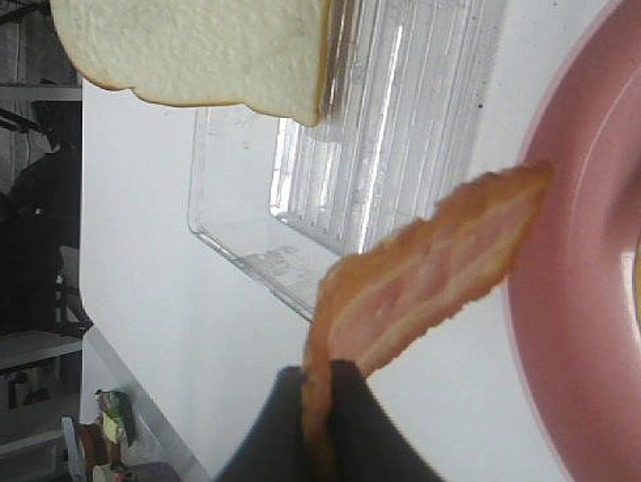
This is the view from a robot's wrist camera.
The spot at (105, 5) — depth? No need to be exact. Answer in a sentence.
From the lens, the spot at (105, 5) is about 0.30 m away.
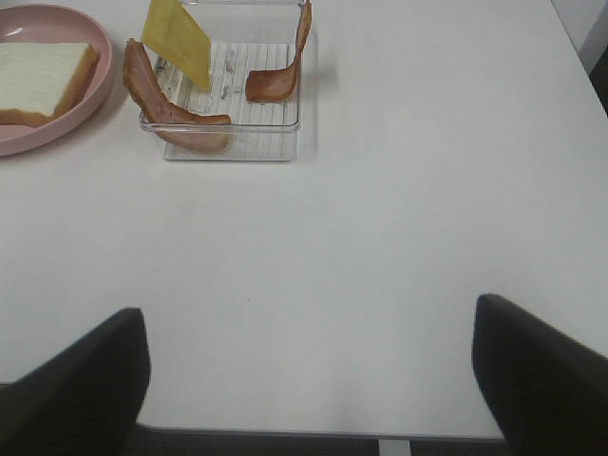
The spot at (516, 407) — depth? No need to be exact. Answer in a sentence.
From the lens, the spot at (516, 407) is about 0.10 m away.
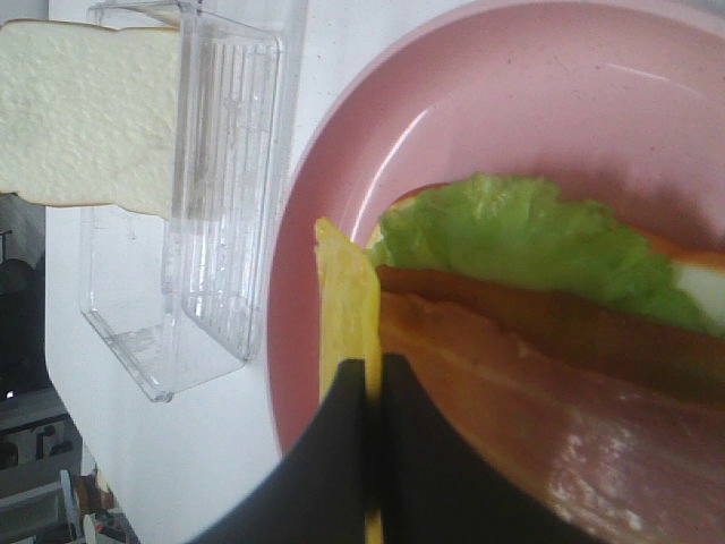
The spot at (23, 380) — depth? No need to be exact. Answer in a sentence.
From the lens, the spot at (23, 380) is about 2.23 m away.
